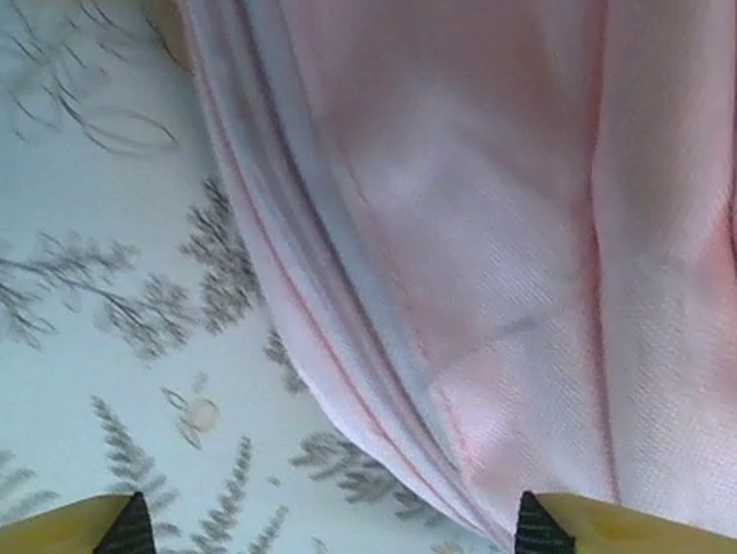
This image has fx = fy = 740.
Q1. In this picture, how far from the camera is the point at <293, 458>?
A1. 196 mm.

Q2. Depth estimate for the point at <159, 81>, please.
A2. 143 mm.

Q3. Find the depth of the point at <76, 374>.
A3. 146 mm.

